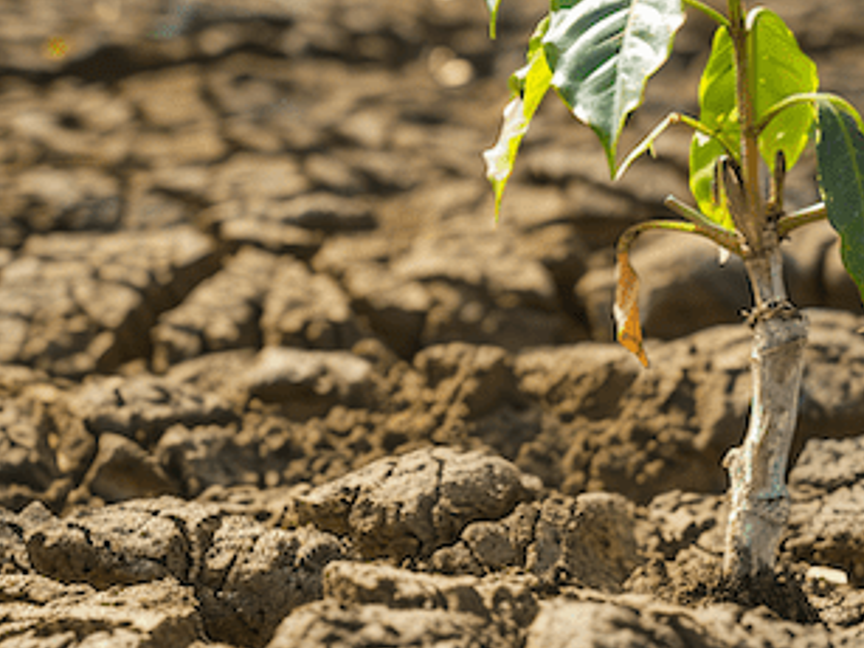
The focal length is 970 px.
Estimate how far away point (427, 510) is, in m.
1.462
